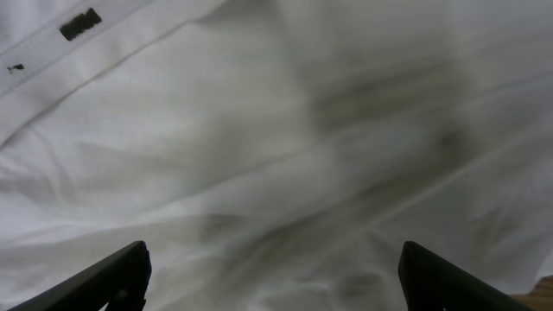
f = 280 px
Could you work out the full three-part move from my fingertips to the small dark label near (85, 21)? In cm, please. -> left: 6.8 centimeters, up: 7.2 centimeters, forward: 4.0 centimeters
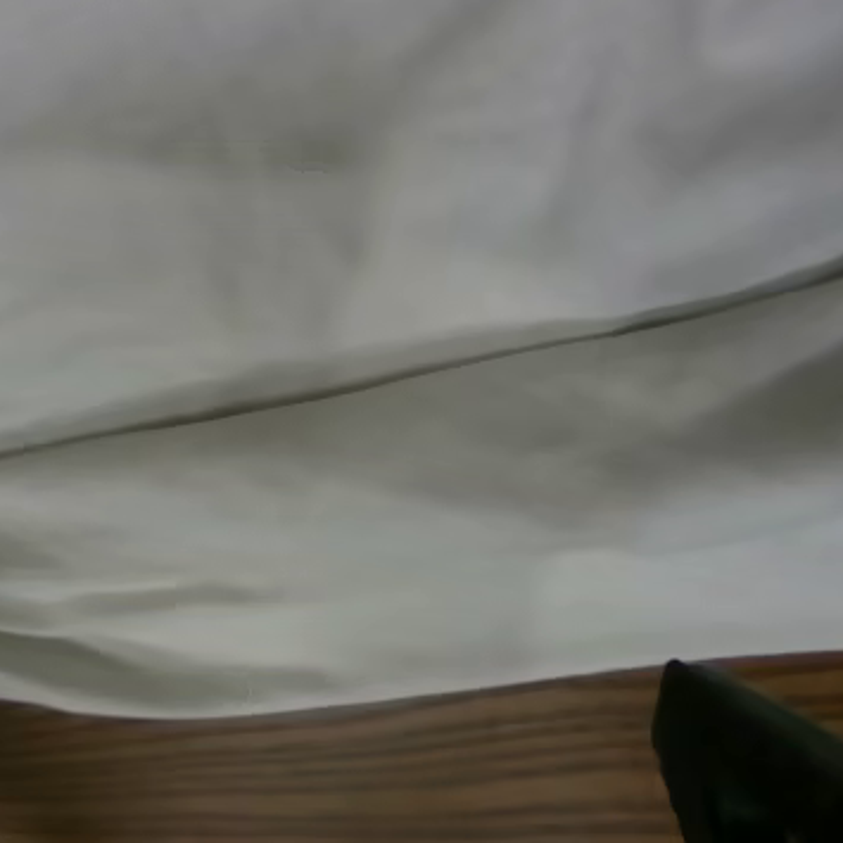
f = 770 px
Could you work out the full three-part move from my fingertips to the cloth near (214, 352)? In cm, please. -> left: 2.6 centimeters, up: 0.7 centimeters, forward: 10.3 centimeters
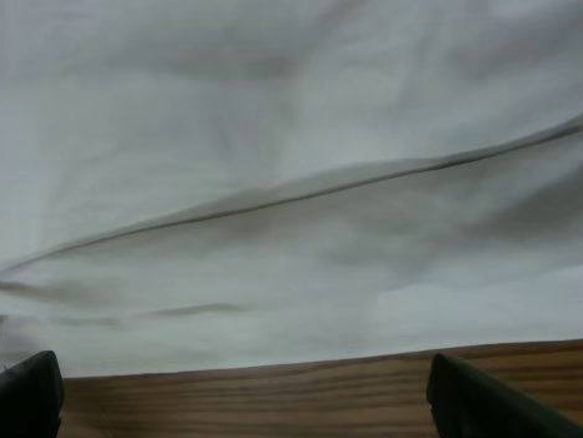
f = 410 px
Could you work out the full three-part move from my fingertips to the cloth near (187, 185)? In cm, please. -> left: 3.2 centimeters, up: 0.8 centimeters, forward: 11.0 centimeters
